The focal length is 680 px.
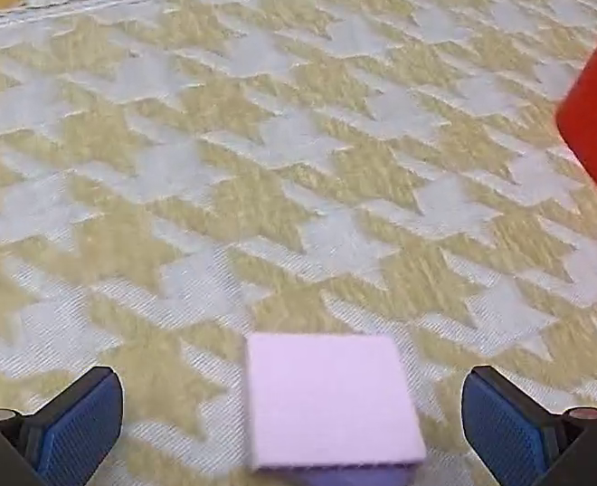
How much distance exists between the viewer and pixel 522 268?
21.9 cm

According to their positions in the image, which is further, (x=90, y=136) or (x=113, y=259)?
(x=90, y=136)

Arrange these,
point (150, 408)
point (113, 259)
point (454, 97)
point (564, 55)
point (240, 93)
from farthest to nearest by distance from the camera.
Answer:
1. point (564, 55)
2. point (454, 97)
3. point (240, 93)
4. point (113, 259)
5. point (150, 408)

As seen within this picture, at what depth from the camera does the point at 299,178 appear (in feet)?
0.726

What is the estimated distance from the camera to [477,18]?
0.295m

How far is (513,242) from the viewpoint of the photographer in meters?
0.224

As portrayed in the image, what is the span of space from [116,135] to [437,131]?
0.380ft

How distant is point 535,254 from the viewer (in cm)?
22.4

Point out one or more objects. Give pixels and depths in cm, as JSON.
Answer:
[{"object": "tablecloth", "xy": [30, 173], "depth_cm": 20.1}]

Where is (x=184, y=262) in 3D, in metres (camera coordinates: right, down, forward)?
(-0.033, 0.006, 0.196)

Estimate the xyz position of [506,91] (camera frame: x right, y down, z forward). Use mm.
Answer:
(87, -63, 269)

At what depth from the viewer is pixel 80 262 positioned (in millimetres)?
189

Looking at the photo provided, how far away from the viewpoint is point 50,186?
0.200m

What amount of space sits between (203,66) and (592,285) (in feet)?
0.527

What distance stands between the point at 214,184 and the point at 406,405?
0.304 feet

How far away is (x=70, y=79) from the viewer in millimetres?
226

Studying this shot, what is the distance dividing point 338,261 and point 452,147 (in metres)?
0.071

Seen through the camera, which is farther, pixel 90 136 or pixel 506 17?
pixel 506 17
